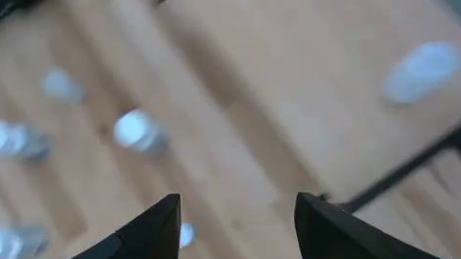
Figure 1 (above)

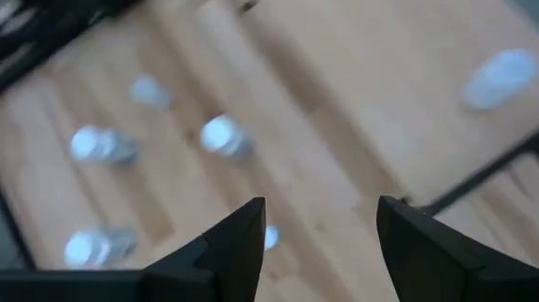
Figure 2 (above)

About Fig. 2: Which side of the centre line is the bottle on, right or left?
Left.

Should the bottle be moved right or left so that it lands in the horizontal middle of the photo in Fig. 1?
Right.

